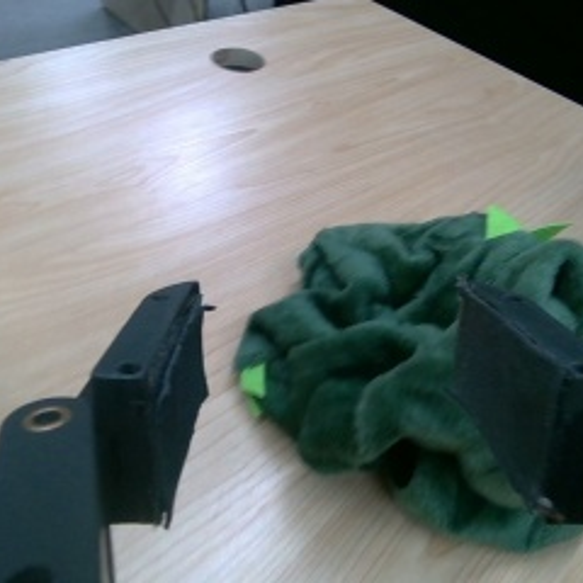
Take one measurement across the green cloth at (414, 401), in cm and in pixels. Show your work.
True size ≈ 12.5 cm
Edge pixels: (400, 504), (439, 220)
Size in the image = √((439 - 400)² + (504 - 220)²) = 287 px
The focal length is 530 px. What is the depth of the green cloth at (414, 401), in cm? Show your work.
Distance from the camera = focal length · true size / size in the image = 530 · 12.5 / 287 = 23.1 cm
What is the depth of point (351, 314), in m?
0.244
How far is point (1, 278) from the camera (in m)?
0.279
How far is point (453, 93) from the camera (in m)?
0.487
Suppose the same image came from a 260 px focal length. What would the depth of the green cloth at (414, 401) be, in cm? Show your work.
Distance from the camera = focal length · true size / size in the image = 260 · 12.5 / 287 = 11.3 cm
